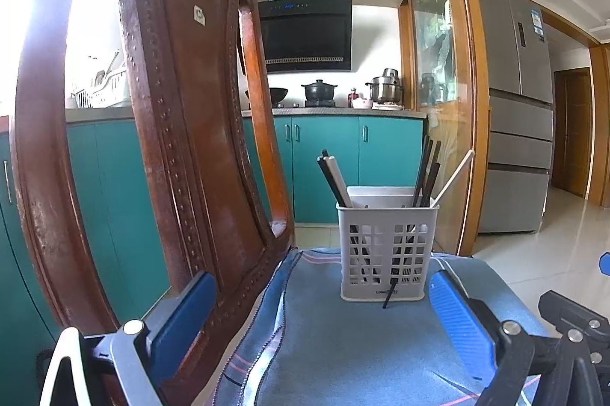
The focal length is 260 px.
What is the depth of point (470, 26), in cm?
82.2
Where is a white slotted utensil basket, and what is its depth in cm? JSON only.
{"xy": [386, 254], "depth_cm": 36.2}
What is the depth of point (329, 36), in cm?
168.3
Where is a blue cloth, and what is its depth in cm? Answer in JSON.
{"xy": [363, 372], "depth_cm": 24.8}
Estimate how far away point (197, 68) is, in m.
0.233
